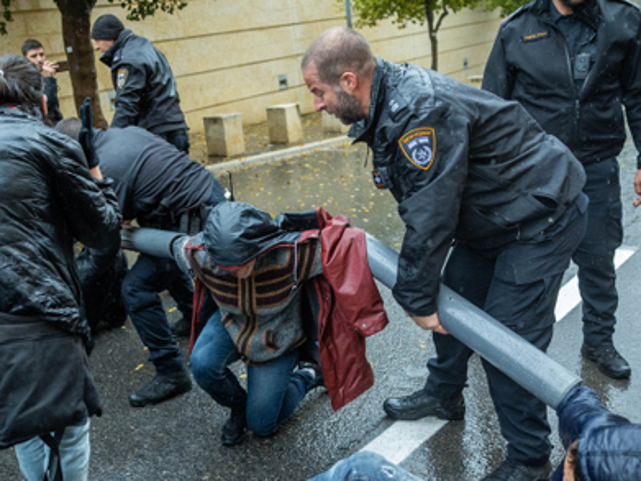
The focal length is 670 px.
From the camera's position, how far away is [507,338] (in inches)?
98.5

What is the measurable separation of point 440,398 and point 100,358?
224 cm

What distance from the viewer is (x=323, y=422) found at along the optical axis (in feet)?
11.3

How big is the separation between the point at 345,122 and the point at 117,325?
276cm

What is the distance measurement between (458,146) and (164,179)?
76.0 inches

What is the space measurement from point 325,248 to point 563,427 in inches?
48.6

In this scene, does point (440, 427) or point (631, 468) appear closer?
point (631, 468)

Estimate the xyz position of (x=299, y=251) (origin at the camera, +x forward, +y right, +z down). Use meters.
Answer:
(2.90, -0.10, 0.05)

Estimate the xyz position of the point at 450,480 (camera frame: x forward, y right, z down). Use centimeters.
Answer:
(299, 57, 106)

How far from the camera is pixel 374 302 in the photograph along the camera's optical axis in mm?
2865

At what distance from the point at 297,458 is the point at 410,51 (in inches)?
774

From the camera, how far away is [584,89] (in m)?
3.70

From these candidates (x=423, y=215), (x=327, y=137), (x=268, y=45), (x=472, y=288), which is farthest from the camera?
(x=268, y=45)

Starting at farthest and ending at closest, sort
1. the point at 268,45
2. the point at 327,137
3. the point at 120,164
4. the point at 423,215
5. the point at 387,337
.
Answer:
the point at 268,45 > the point at 327,137 > the point at 387,337 > the point at 120,164 > the point at 423,215

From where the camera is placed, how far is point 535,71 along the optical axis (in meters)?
3.74

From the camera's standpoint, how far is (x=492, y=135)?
105 inches

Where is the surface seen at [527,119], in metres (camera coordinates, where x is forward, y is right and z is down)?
(2.83, 0.83, -0.49)

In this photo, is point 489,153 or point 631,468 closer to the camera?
point 631,468

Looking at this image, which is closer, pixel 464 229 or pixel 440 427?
pixel 464 229

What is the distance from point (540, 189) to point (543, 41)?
1307 millimetres

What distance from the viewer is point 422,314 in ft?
8.62

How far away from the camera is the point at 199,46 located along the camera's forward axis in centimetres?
1463

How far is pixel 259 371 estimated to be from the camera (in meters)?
3.12
